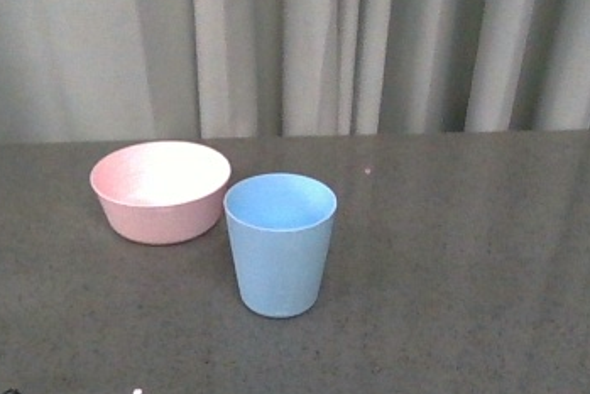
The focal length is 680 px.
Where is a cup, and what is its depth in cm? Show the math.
Position in the image: (279, 213)
Opposite edges: (280, 173), (280, 317)
Size in the image = 317 − 173 = 144 px
Physical size ≈ 10.5 cm
Depth = focal length × physical size / size in the image = 680 × 10.5 / 144 = 49.6 cm
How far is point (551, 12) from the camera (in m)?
0.70
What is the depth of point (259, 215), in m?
0.49
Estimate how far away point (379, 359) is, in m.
0.45
